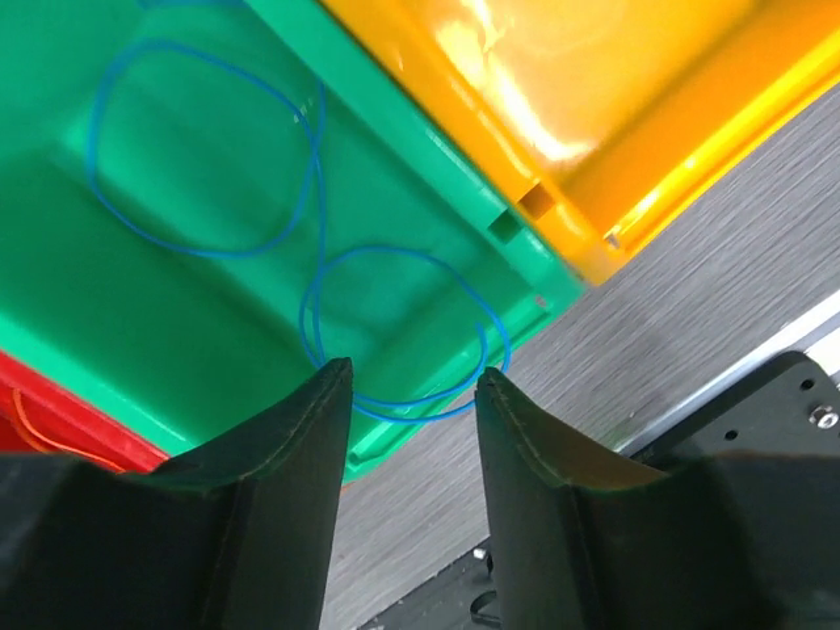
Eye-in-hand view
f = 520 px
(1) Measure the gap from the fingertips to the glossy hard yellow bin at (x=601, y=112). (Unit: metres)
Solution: 0.120
